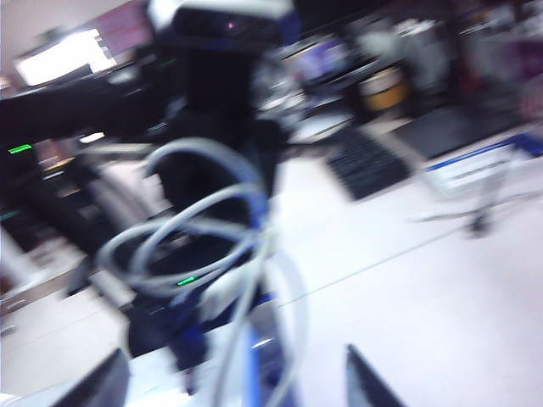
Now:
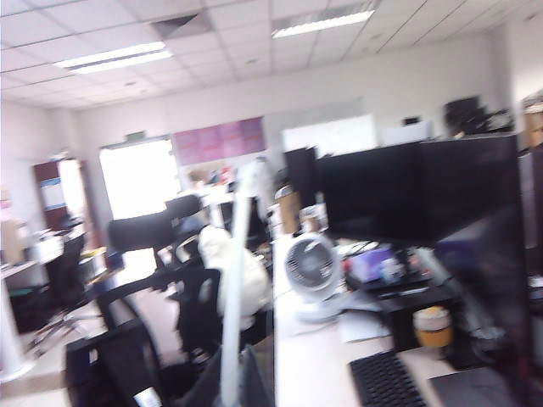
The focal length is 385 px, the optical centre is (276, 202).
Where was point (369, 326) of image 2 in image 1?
[332, 117]
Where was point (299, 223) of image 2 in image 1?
hidden
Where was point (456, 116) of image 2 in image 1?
out of view
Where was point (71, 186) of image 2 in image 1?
hidden
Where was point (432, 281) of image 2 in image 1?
[383, 55]
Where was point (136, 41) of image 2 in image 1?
out of view
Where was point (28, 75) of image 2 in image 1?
out of view
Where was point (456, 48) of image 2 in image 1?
out of view
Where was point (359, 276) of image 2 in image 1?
[312, 76]
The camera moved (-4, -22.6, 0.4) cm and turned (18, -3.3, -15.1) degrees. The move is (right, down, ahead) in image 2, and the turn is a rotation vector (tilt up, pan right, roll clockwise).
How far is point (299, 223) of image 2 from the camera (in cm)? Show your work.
Same point in image 1: hidden, so can't triangulate
Estimated depth ≈ 323.0 cm
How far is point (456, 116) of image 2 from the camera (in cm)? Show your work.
Same point in image 1: out of view, so can't triangulate
Estimated depth ≈ 696.7 cm
